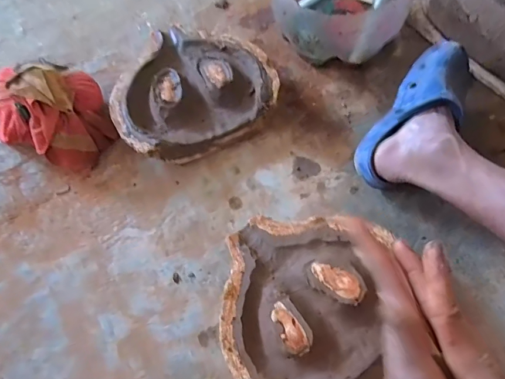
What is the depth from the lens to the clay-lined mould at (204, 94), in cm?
68.7
